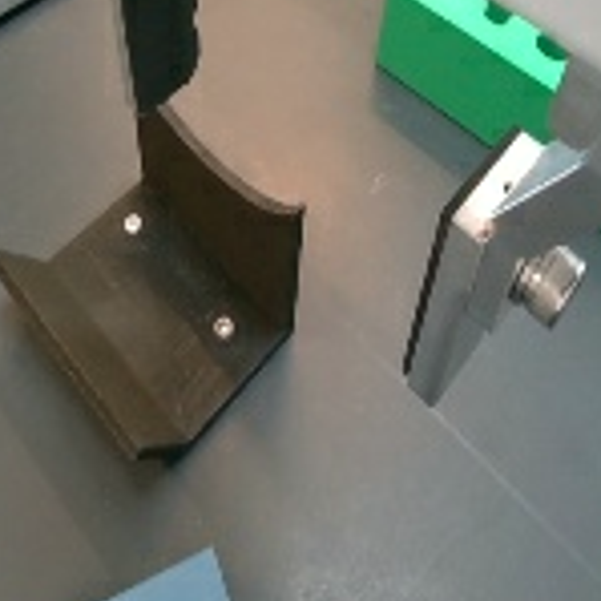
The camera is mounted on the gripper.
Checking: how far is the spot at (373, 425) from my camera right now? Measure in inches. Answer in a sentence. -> The spot at (373, 425) appears at a camera distance of 12.7 inches.
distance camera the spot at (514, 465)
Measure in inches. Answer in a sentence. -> The spot at (514, 465) lies at roughly 12.5 inches from the camera.
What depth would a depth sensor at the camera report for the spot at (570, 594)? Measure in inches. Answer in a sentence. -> The distance from the camera to the spot at (570, 594) comes out to 11.4 inches.
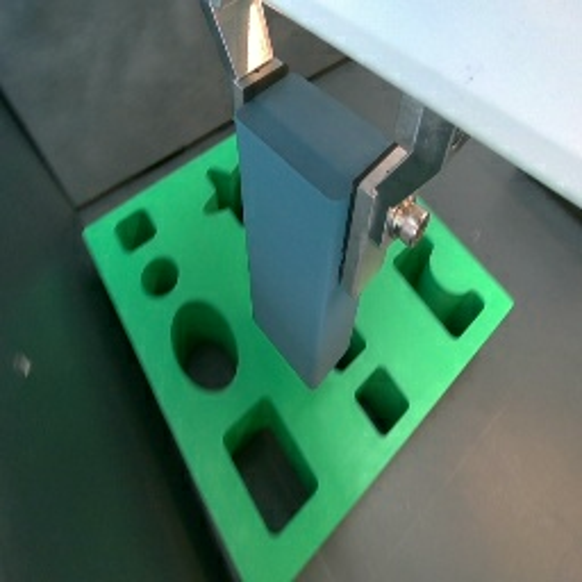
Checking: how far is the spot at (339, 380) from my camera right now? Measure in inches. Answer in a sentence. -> The spot at (339, 380) appears at a camera distance of 9.0 inches.
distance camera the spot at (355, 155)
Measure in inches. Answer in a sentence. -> The spot at (355, 155) lies at roughly 4.8 inches from the camera.
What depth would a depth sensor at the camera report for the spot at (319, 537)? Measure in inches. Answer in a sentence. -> The distance from the camera to the spot at (319, 537) comes out to 7.6 inches.
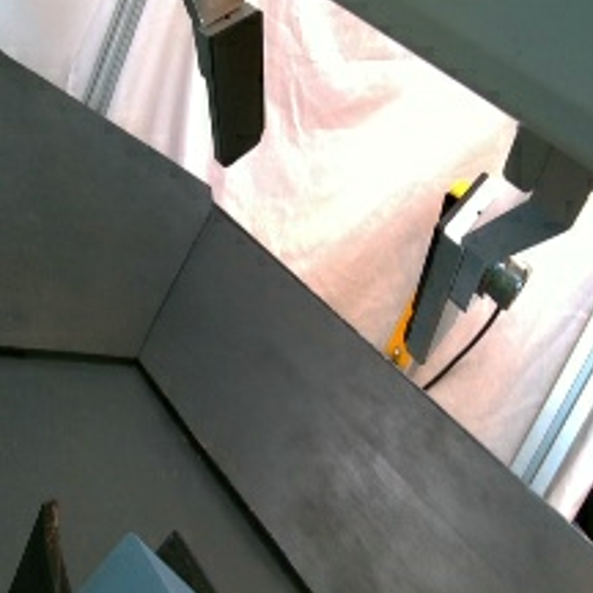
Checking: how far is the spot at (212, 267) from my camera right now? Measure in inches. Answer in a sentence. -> The spot at (212, 267) appears at a camera distance of 21.8 inches.
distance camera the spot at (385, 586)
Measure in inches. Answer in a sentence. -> The spot at (385, 586) lies at roughly 13.9 inches from the camera.
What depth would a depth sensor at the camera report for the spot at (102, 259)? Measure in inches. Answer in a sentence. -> The distance from the camera to the spot at (102, 259) comes out to 17.8 inches.
